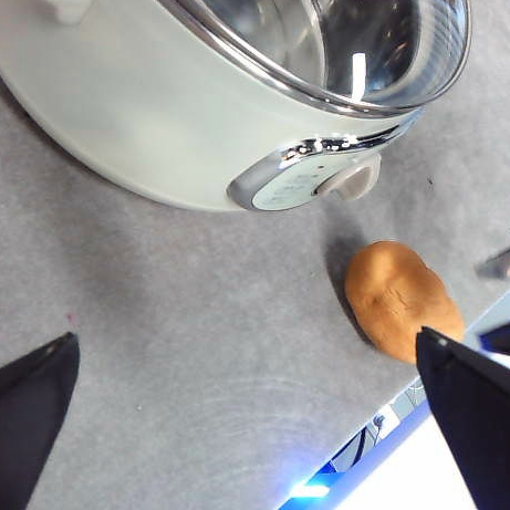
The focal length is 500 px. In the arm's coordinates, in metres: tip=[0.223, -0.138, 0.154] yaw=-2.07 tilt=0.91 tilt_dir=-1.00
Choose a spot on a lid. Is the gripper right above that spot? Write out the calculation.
Lid: pixel (351, 35)
Spot straight below the gripper: (93, 401)
Gap right in the picture ≈ 0.122 m
Gap up in the picture ≈ 0.233 m
Picture right, in the arm's axes = (cos(yaw), sin(yaw)) = (cos(-2.07), sin(-2.07)) = (-0.479, -0.878)
Picture up, in the arm's axes = (-sin(yaw), cos(yaw)) = (0.878, -0.479)
Move = gap right * picture right + gap up * picture up = 0.122 * (-0.479, -0.878) + 0.233 * (0.878, -0.479) = (0.146, -0.219) m
New position = tip + move = (0.223, -0.138) + (0.146, -0.219) = (0.369, -0.357) m
Distance to move = sqrt(0.146^2 + (-0.219)^2) = 0.263 m
Lined up (within 0.02 m)? 0.263 >= 0.02, so no
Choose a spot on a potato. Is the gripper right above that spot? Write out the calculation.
Potato: pixel (403, 300)
Spot straight below the gripper: (93, 401)
Gap right in the picture ≈ 0.187 m
Gap up in the picture ≈ 0.070 m
Picture right, in the arm's axes = (cos(yaw), sin(yaw)) = (cos(-2.07), sin(-2.07)) = (-0.479, -0.878)
Picture up, in the arm's axes = (-sin(yaw), cos(yaw)) = (0.878, -0.479)
Move = gap right * picture right + gap up * picture up = 0.187 * (-0.479, -0.878) + 0.070 * (0.878, -0.479) = (-0.028, -0.198) m
New position = tip + move = (0.223, -0.138) + (-0.028, -0.198) = (0.195, -0.336) m
Distance to move = sqrt((-0.028)^2 + (-0.198)^2) = 0.200 m
Lined up (within 0.02 m)? 0.200 >= 0.02, so no
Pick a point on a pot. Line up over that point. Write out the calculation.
Pot: pixel (164, 112)
Spot straight below the gripper: (93, 401)
Gap right in the picture ≈ -0.011 m, after correcting for the viewing angle (in raw pixels, the point is right of the landing spot)
Gap up in the picture ≈ 0.103 m
Picture right, in the arm's axes = (cos(yaw), sin(yaw)) = (cos(-2.07), sin(-2.07)) = (-0.479, -0.878)
Picture up, in the arm's axes = (-sin(yaw), cos(yaw)) = (0.878, -0.479)
Move = gap right * picture right + gap up * picture up = -0.011 * (-0.479, -0.878) + 0.103 * (0.878, -0.479) = (0.096, -0.040) m
New position = tip + move = (0.223, -0.138) + (0.096, -0.040) = (0.319, -0.178) m
Distance to move = sqrt(0.096^2 + (-0.040)^2) = 0.104 m
Already lined up (within 0.02 m)? 0.104 >= 0.02, so no
